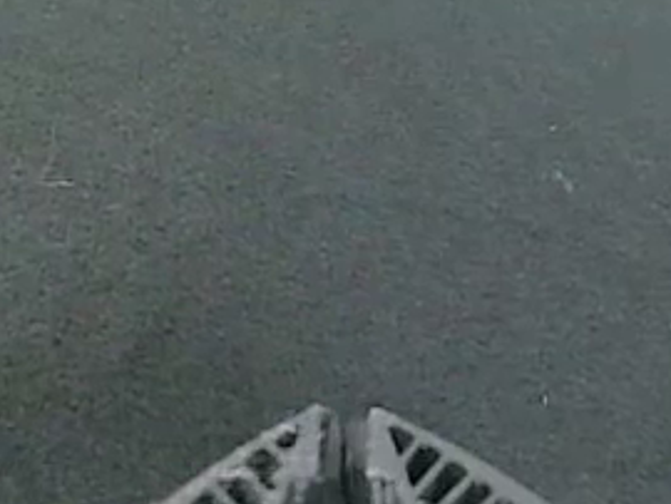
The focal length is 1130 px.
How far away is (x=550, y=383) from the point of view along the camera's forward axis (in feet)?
0.95

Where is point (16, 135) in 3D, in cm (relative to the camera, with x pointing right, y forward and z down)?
(-9.5, 34.6, -3.5)

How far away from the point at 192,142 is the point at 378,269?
76 mm

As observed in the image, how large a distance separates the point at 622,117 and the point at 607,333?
101mm

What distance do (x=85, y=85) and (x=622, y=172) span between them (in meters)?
0.17

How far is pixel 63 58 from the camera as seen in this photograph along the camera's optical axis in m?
0.37

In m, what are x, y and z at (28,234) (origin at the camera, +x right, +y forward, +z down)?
(-0.084, 0.317, -0.005)

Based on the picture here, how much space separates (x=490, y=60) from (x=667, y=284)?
113 mm

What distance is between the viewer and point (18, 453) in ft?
0.88

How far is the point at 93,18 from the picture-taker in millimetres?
391

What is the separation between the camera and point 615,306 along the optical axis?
0.31 m

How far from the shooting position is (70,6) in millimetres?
395

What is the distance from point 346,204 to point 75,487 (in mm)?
116

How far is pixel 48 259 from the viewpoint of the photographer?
0.31m

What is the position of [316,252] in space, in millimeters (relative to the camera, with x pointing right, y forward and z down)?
(-5, 318, 0)

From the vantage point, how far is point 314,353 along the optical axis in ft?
0.96

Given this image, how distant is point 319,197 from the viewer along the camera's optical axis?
0.34 metres

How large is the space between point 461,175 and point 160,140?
92 millimetres
